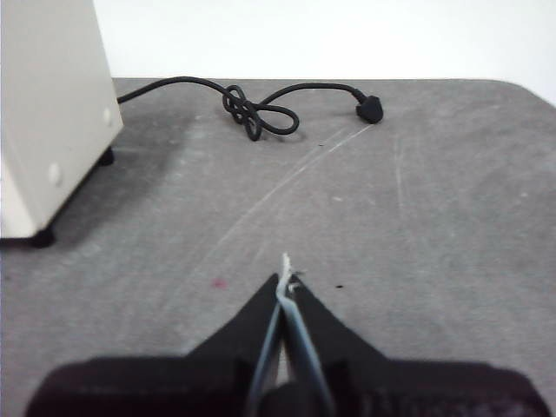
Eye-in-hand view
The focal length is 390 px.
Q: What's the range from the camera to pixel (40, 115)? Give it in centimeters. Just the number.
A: 29.0
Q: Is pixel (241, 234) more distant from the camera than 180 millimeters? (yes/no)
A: Yes.
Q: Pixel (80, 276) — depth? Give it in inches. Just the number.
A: 11.6
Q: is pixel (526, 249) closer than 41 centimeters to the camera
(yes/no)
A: Yes.
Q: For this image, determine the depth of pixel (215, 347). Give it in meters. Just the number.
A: 0.081
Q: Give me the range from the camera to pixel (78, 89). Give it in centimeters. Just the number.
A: 34.6
